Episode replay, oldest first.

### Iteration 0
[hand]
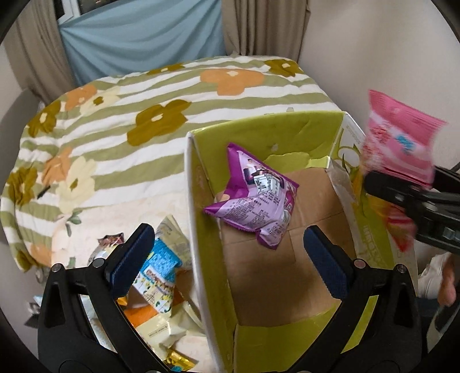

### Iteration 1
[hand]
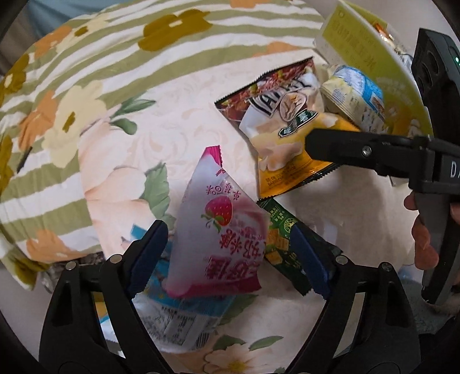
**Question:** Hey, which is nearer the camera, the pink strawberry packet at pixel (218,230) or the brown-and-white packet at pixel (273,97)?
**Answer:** pink strawberry packet

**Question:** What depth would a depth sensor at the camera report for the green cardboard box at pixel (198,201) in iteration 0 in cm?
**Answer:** 18.7

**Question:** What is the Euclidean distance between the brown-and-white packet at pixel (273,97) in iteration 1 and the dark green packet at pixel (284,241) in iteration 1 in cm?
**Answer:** 12.5

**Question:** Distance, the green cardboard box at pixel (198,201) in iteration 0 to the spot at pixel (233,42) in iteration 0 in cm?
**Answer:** 118.0

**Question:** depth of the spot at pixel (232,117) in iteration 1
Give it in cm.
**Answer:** 17.5

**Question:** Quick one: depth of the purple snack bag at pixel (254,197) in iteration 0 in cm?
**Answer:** 19.3

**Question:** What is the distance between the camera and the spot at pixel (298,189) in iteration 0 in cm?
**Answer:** 29.2

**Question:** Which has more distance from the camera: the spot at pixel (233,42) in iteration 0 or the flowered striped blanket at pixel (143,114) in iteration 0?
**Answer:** spot at pixel (233,42) in iteration 0

